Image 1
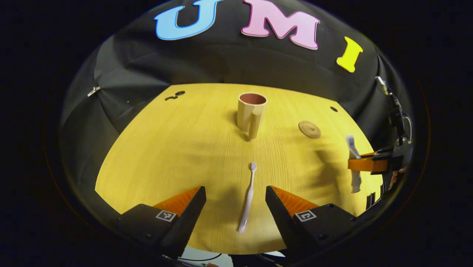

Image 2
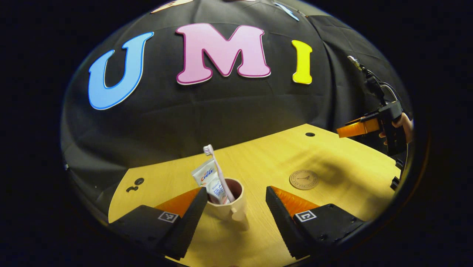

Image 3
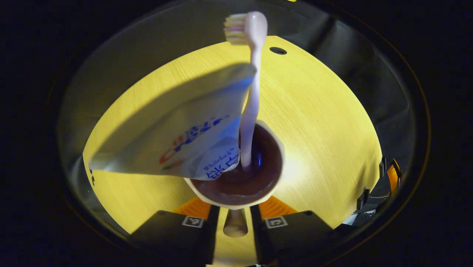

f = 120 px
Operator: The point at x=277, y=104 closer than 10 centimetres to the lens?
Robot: no
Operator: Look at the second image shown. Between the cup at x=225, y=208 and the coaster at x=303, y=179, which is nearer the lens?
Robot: cup
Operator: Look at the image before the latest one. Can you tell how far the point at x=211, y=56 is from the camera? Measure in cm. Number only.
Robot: 29.7
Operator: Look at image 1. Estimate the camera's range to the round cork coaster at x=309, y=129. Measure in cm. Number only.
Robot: 36.2
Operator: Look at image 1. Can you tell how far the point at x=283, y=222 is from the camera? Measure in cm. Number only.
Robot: 7.3
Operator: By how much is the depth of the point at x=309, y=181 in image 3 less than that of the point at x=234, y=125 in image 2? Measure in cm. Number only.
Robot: 28.9
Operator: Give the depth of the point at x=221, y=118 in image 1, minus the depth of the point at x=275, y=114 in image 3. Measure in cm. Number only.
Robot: 15.4
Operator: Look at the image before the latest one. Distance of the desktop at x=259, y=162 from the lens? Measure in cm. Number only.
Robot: 40.2
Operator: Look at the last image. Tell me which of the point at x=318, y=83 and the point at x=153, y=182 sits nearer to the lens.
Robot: point at x=153, y=182
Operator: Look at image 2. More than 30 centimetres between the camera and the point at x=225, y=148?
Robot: yes
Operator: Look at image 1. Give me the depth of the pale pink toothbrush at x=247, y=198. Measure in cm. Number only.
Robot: 19.9
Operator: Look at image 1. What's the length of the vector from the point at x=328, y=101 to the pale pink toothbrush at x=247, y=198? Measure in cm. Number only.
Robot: 78.3
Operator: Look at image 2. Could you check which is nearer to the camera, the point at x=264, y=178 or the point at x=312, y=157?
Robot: point at x=264, y=178
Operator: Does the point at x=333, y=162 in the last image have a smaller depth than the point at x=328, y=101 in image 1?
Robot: yes
